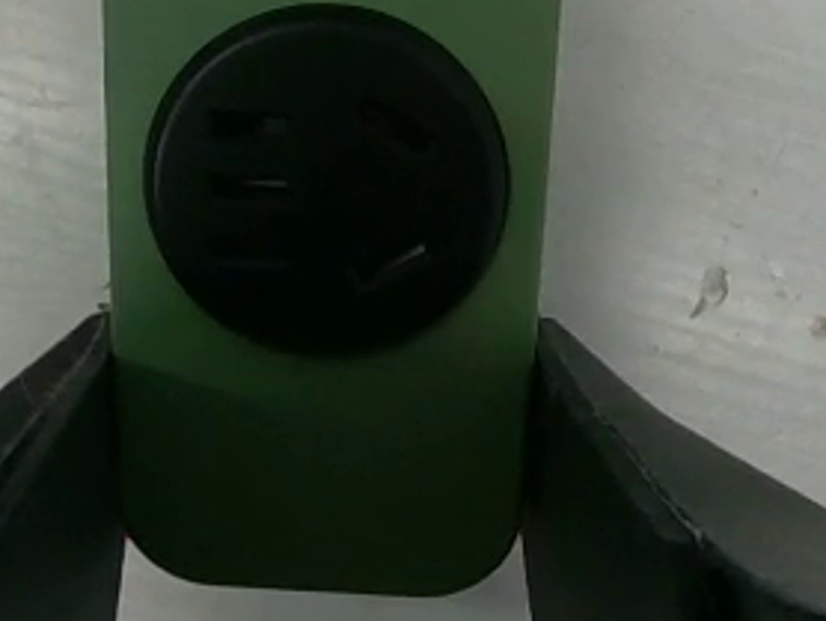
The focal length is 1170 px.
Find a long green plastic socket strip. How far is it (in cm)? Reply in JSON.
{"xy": [274, 470], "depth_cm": 12.6}
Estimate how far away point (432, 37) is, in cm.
11.2
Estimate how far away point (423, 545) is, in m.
0.13
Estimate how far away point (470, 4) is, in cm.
11.1
